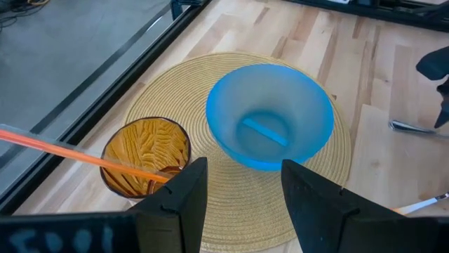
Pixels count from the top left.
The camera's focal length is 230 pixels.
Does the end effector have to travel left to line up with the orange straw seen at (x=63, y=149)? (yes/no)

yes

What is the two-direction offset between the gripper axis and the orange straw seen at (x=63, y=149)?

left by 14.9cm, then down by 2.7cm

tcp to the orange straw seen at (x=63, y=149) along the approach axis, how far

approximately 7.7cm

